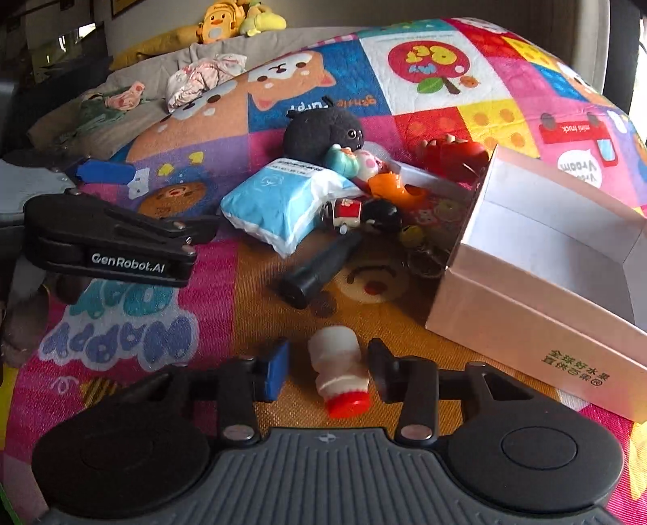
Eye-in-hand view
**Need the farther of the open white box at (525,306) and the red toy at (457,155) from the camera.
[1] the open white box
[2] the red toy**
2

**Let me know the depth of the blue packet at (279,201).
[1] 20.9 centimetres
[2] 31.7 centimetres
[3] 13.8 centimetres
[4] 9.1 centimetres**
1

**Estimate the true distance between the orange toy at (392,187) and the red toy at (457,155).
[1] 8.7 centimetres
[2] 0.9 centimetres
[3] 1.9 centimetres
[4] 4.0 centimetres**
1

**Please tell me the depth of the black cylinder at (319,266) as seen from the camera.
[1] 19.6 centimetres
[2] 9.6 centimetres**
1

